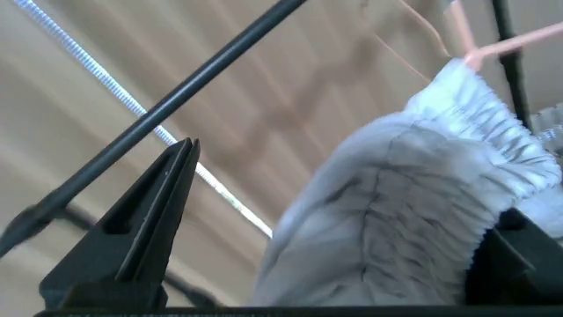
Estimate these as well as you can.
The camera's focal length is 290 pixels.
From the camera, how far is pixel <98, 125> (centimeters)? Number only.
60.9
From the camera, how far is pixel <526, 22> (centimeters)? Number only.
86.3
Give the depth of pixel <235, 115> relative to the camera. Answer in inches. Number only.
26.8
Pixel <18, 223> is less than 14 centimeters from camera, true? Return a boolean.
false
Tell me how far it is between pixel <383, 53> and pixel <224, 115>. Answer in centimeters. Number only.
44.6
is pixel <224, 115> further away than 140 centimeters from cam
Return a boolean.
false
